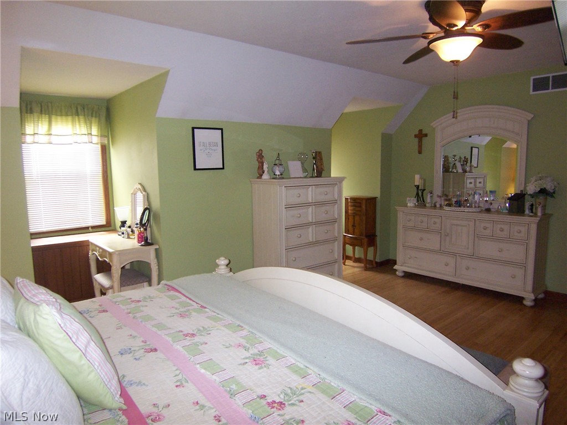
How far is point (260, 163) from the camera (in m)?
3.90
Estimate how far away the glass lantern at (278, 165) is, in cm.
405.0
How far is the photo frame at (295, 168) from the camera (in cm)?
420.1
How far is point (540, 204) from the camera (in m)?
3.95
